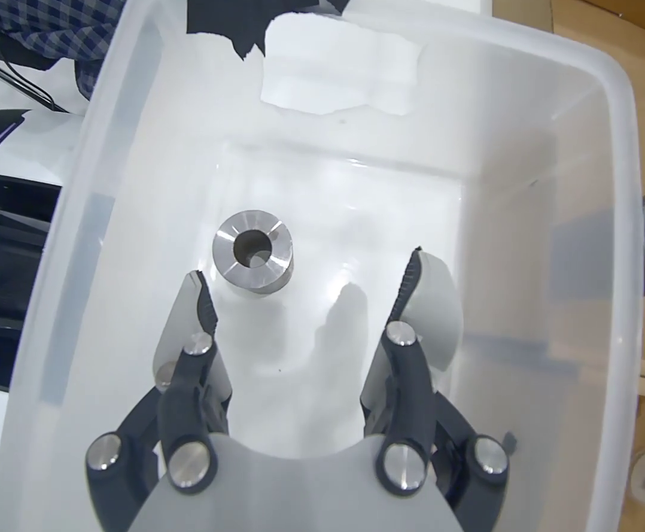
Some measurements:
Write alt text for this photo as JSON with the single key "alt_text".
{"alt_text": "A two-fingered robot gripper reaching toward a shiny metal ring in a plastic bin"}

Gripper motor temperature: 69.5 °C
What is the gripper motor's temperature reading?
69.5 °C

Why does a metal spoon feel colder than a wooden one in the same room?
Metal conducts heat away from your hand faster than wood does.

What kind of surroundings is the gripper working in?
It is working inside a translucent white plastic bin.

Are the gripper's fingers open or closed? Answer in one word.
Open

How far is pixel (329,215) from where the picture was taken? Give it in inches.
7.6 in

Identify whichever of pixel (21,210) and the steel bushing at (254,259) lies farther from the camera.
pixel (21,210)

